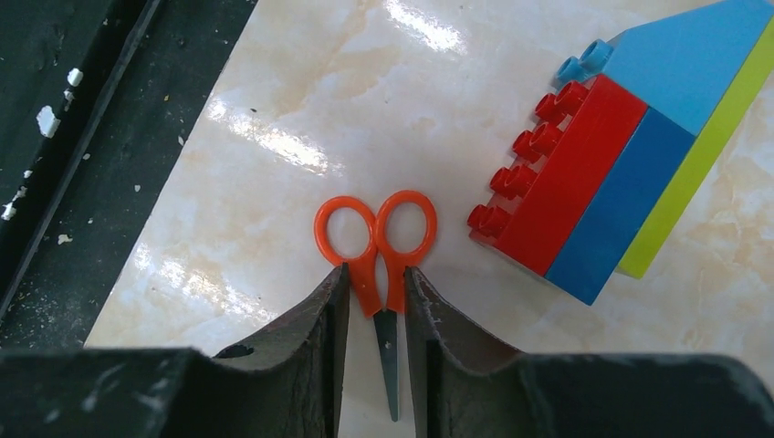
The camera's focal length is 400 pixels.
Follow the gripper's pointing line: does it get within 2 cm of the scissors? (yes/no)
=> Yes.
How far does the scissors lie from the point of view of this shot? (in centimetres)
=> Around 15.2 cm.
